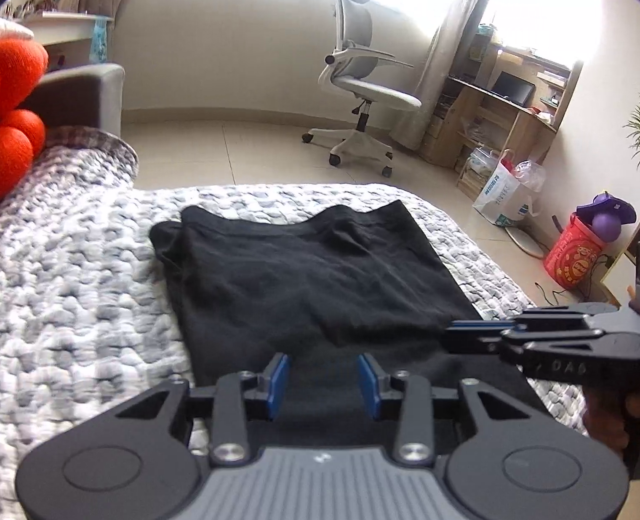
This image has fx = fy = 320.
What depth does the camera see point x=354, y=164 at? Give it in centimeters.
I'd estimate 173.2 cm.
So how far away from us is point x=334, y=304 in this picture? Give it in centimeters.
Close to 23.4 cm.
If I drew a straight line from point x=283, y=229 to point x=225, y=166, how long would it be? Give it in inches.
roughly 47.9 in
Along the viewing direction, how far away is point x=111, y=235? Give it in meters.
Its depth is about 0.244 m.
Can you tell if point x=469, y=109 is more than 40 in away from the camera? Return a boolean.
true
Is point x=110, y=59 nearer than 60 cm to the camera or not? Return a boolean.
false
